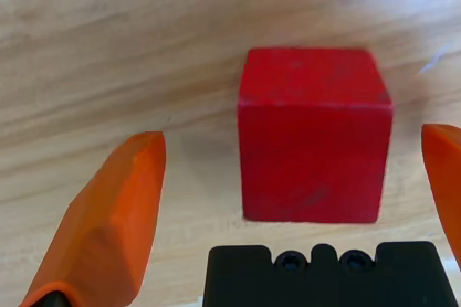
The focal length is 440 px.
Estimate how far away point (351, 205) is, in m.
0.12
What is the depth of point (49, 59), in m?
0.15
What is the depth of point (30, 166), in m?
0.17
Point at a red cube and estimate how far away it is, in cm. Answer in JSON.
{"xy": [314, 134], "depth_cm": 11.1}
